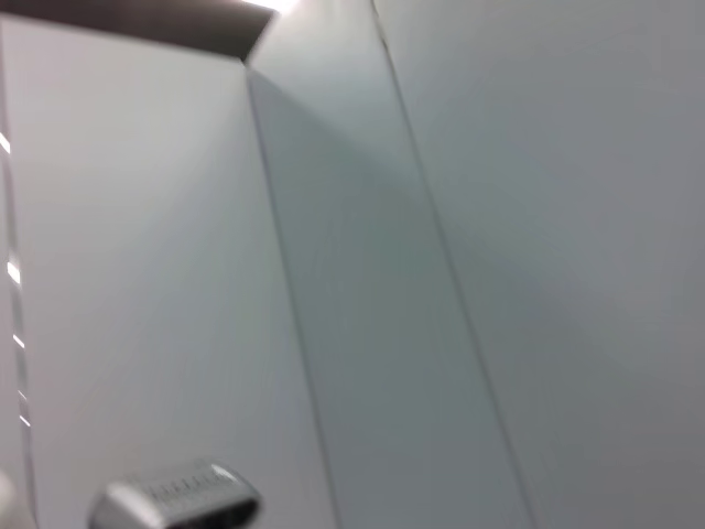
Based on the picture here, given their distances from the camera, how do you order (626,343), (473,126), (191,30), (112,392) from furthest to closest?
(191,30)
(112,392)
(473,126)
(626,343)

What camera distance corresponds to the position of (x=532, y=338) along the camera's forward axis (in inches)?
27.03

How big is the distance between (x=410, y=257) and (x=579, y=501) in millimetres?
347

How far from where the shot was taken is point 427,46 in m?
0.827

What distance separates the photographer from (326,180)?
1022mm

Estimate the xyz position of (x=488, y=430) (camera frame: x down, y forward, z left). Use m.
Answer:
(0.182, 0.740, -0.142)

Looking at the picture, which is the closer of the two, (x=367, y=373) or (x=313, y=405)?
(x=367, y=373)

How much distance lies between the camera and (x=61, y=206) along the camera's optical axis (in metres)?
0.960

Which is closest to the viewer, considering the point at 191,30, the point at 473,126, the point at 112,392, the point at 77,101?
the point at 473,126

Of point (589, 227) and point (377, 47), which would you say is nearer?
point (589, 227)

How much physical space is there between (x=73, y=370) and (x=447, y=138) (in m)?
0.568

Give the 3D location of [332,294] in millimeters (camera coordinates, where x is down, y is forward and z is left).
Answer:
(43, 1005, 42)

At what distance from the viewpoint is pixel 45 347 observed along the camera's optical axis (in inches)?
34.47

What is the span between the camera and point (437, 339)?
0.807 meters

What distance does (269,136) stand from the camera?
1179mm

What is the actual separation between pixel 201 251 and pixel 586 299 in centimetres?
62.9

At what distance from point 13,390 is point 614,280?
0.711 metres

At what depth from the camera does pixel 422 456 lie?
833 millimetres

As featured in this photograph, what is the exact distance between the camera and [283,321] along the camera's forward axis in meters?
1.084

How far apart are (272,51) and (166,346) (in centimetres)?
54.5

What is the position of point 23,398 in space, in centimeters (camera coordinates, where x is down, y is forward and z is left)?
(16.5, 83.8, 41.8)

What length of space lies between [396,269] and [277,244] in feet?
1.070

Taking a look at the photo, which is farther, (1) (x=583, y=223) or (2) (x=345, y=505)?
(2) (x=345, y=505)
